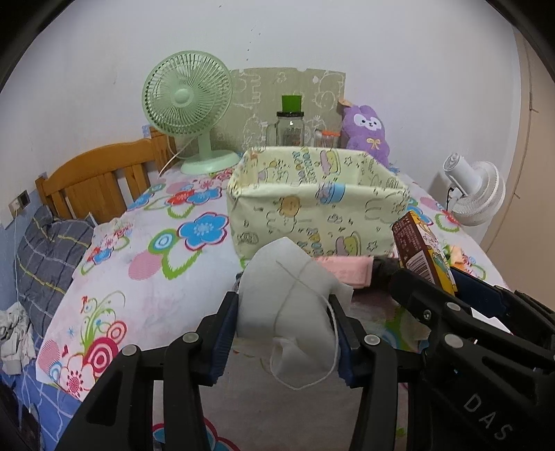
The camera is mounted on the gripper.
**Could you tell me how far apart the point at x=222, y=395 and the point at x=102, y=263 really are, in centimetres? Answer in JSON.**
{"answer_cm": 27.6}

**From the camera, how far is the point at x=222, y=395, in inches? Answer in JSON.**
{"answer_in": 5.4}

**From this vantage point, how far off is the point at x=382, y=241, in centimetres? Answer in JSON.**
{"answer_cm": 23.7}

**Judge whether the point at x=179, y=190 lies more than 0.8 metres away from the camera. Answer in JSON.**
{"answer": false}

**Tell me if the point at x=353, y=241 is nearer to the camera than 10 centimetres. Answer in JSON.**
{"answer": false}

